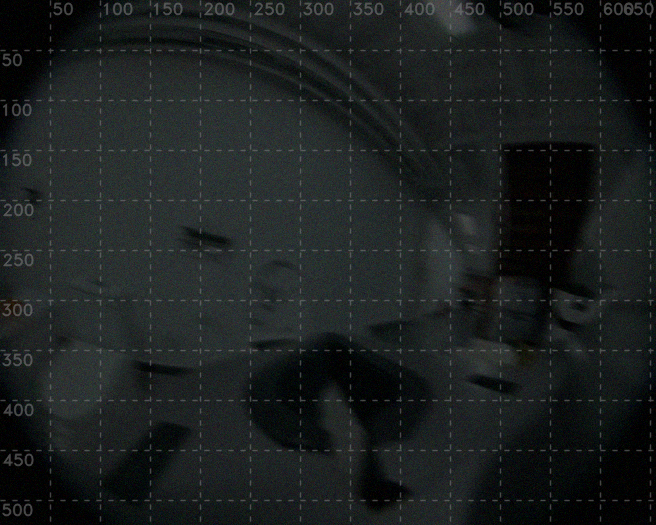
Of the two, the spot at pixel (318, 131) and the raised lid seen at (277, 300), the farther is the spot at pixel (318, 131).
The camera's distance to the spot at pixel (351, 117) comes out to 1.21 m.
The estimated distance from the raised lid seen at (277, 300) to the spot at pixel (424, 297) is 2.90 m.
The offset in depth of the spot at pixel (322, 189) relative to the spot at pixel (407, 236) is -0.89 m.
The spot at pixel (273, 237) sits 1.07 m from the camera.
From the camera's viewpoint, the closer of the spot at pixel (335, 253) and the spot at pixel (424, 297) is the spot at pixel (335, 253).
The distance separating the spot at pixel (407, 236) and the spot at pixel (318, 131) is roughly 1.80 m.
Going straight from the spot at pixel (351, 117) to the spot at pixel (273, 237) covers 1.42 m.
